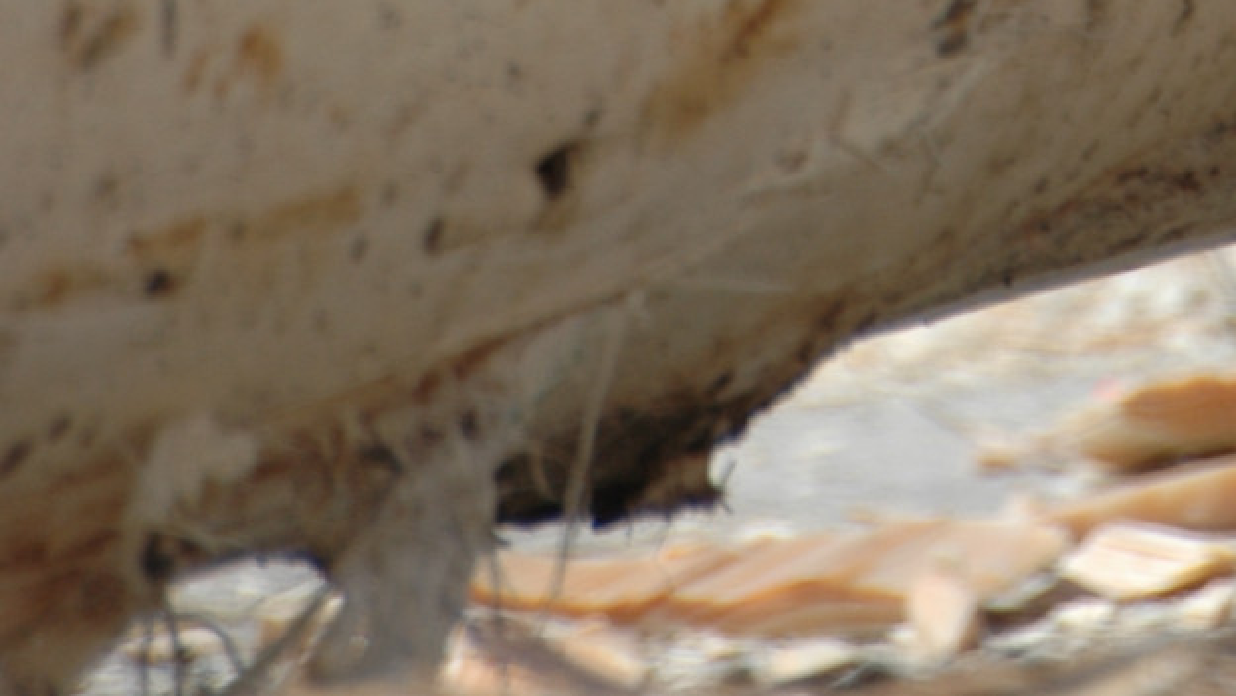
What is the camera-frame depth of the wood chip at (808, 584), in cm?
410.5
